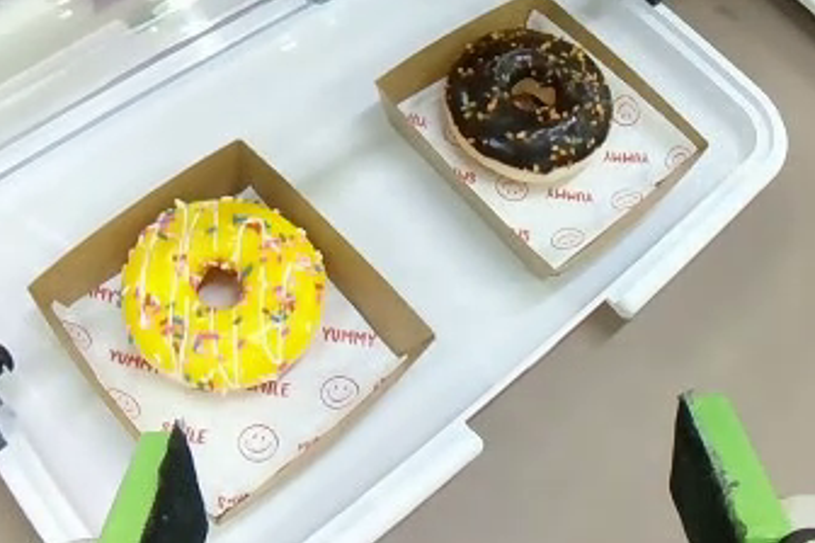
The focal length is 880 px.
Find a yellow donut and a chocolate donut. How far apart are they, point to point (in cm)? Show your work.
Yellow donut: pixel (195, 343), depth ≈ 37.7 cm
Chocolate donut: pixel (527, 100), depth ≈ 47.7 cm
Difference in the image plane ≈ 19.6 cm
Depth difference = 47.7 − 37.7 = 10.0 cm
Straight-line distance = √(difference in the image plane² + depth difference²) = √(19.6² + 10.0²) = 22.0 cm
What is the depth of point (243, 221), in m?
0.408
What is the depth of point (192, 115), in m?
0.477
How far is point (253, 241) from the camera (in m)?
0.401
